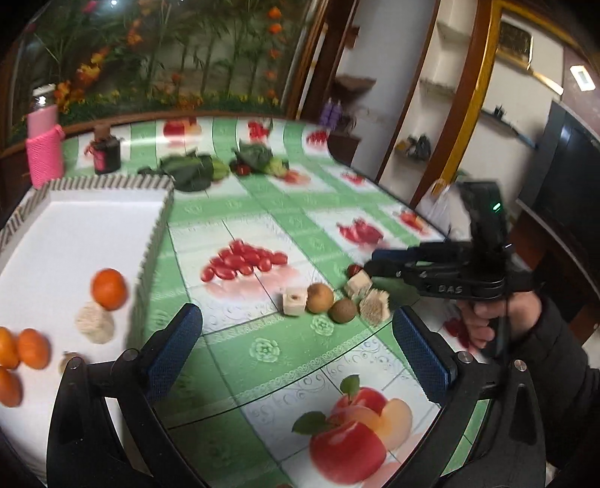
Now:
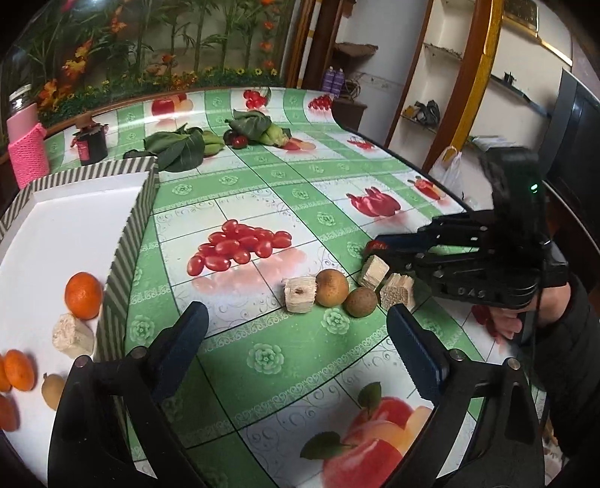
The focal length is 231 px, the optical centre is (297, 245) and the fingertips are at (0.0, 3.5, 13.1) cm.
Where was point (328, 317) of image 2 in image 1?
[316, 321]
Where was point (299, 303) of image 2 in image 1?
[294, 307]
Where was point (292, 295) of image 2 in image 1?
[289, 300]
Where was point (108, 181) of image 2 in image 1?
[127, 193]
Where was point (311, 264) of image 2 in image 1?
[303, 279]
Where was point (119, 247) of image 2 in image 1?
[148, 251]
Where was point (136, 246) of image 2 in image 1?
[155, 252]
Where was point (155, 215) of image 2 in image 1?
[170, 228]
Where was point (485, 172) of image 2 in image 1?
[464, 201]
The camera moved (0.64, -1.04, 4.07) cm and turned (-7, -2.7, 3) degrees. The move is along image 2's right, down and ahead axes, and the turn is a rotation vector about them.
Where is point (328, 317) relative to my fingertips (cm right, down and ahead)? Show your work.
Match in image 1: (316, 321)
Lens distortion: small
Corrected for the turn = (316, 321) rotated by (7, 2.7, -3) degrees = (329, 290)
Parallax in y = 290 − 317 = -27 px
Pixels from centre = 290 − 245 = 45 px
Depth = (focal length × move down − pixels from centre × move ahead) / parallax = (231 × (-1.04) − 45 × 4.07) / (-27) = (-240.24 − 183.15) / (-27) = -423.39 / (-27) = 15.7 cm
Right of the camera ≈ 2.2 cm
Down from the camera ≈ 5.1 cm
Offset = (right, down, depth) − fingertips = (2.2, 5.1, 15.7) − (0.0, 3.5, 13.1) = (2.2, 1.6, 2.6) cm
Between the fingers? no
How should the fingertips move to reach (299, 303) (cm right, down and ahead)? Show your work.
Match in image 1: (294, 307)
Lens distortion: small
Corrected for the turn = (294, 307) rotated by (7, 2.7, -3) degrees = (307, 277)
Parallax in y = 277 − 303 = -26 px
Pixels from centre = 277 − 245 = 32 px
Depth = (focal length × move down − pixels from centre × move ahead) / parallax = (231 × (-1.04) − 32 × 4.07) / (-26) = (-240.24 − 130.24) / (-26) = -370.48 / (-26) = 14.2 cm
Right of the camera = (x − centre x) × depth / focal length = (299 − 297) × 14.2 / 231 = 0.1 cm
Down from the camera = (y − centre y) × depth / focal length = (303 − 245) × 14.2 / 231 = 3.6 cm
Offset = (right, down, depth) − fingertips = (0.1, 3.6, 14.2) − (0.0, 3.5, 13.1) = (0.1, 0.1, 1.1) cm
Between the fingers? maybe
